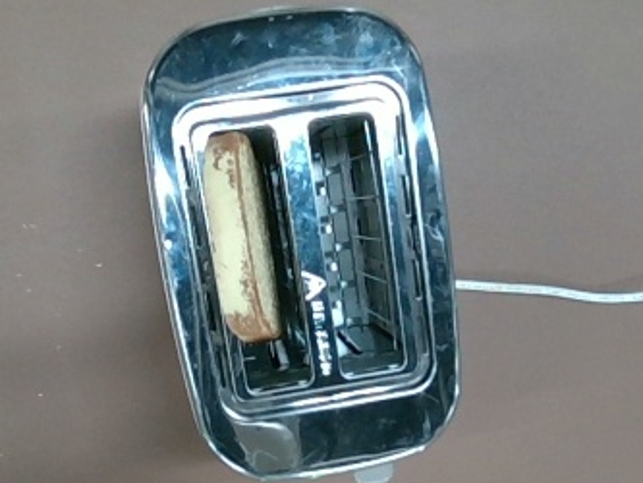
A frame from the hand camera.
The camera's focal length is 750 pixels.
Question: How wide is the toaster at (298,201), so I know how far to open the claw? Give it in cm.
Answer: I'd put it at 15.3cm.

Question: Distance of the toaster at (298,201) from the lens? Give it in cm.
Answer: 39.5cm, roughly.

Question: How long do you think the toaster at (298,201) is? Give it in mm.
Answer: 245mm end to end.

